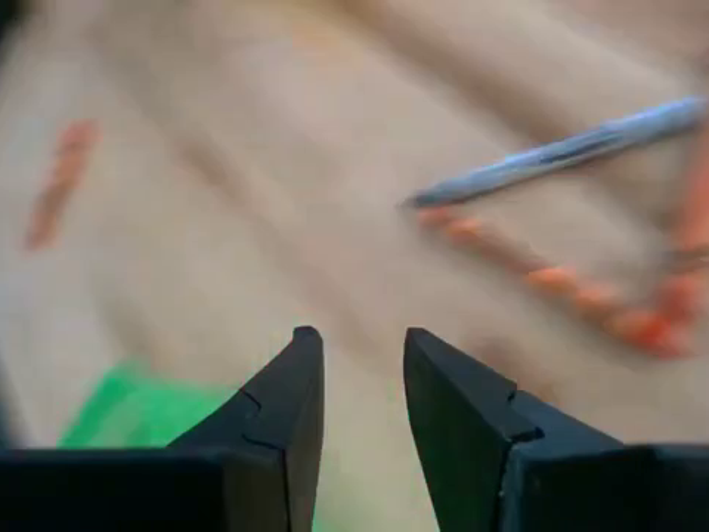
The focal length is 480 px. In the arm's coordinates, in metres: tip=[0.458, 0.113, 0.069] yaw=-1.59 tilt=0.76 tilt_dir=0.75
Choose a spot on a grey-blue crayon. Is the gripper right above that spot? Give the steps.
Grey-blue crayon: at (668, 118)
Where the gripper would land: (467, 346)
Gap right in the picture ≈ 0.066 m
Gap up in the picture ≈ 0.068 m
Picture right, in the arm's axes = (cos(yaw), sin(yaw)) = (cos(-1.59), sin(-1.59)) = (-0.019, -1.000)
Picture up, in the arm's axes = (-sin(yaw), cos(yaw)) = (1.000, -0.019)
Move = gap right × picture right + gap up × picture up = 0.066 × (-0.019, -1.000) + 0.068 × (1.000, -0.019) = (0.067, -0.067) m
Target = tip + move = (0.458, 0.113) + (0.067, -0.067) = (0.525, 0.046) m
Length of the move = √(0.067² + (-0.067)²) = 0.095 m
Lined up (within 0.02 m)? 0.095 ≥ 0.02, so no
